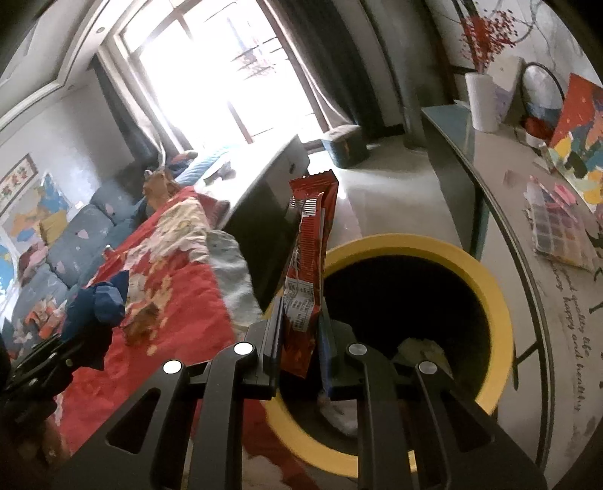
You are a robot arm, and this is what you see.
[request] Which is nearer in depth, point <378, 400> or the tall red snack wrapper at <309, 271>?
[reply] Point <378, 400>.
[request] Of point <313, 84> and point <413, 172>, which has the smaller depth?
[reply] Point <413, 172>.
[request] Tell me the distance from the viewpoint to point <378, 181>.
[reply] Around 1.32 m.
[request] From point <313, 84>, how far is the tall red snack wrapper at <309, 271>?
[reply] Around 1.86 m.
[request] What is the true 3D distance from point <271, 277> to point <111, 158>?
[reply] Around 3.05 m.
[request] Who's closer to the camera, point <172, 107> or point <271, 277>?
[reply] Point <271, 277>.
[request] Straight-line distance, point <413, 172> to point <378, 181>?
[reply] Around 0.23 m.
[request] Looking at this photo, what's the depth of point <111, 158>?
[reply] Around 2.20 m.
